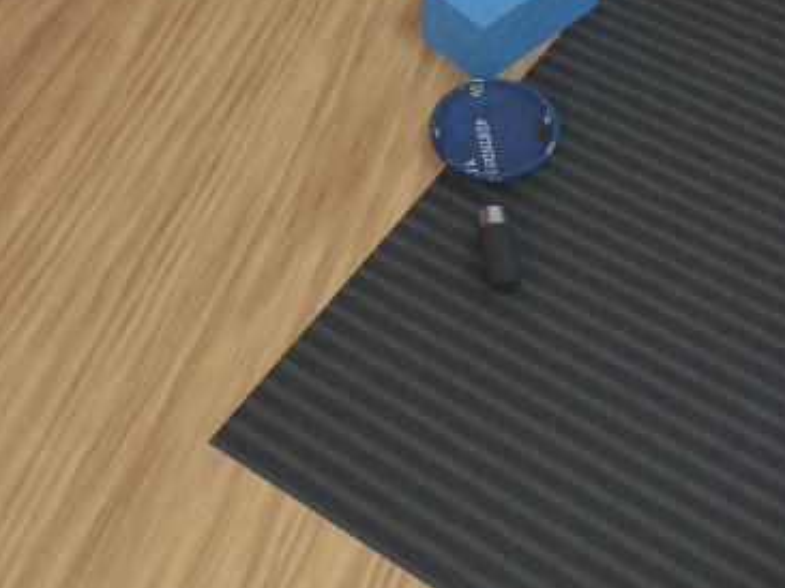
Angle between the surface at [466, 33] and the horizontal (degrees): 89
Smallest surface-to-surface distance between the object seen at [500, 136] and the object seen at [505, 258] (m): 0.018
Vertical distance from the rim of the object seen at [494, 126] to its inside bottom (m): 0.010
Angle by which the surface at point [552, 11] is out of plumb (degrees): 0
